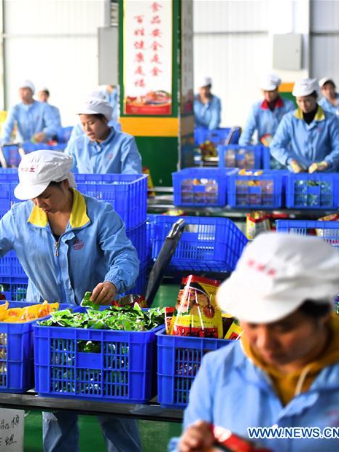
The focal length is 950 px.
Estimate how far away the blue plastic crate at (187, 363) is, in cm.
322.3
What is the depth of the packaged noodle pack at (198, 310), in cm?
320.7
